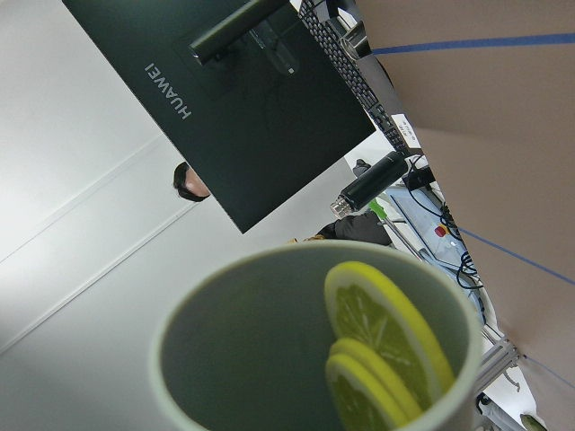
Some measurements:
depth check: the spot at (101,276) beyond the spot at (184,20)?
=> Yes.
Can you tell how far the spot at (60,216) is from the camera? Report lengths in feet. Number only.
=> 7.6
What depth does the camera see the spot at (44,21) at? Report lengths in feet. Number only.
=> 6.9
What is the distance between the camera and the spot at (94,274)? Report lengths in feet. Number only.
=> 8.0
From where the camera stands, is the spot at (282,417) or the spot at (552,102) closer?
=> spot at (282,417)
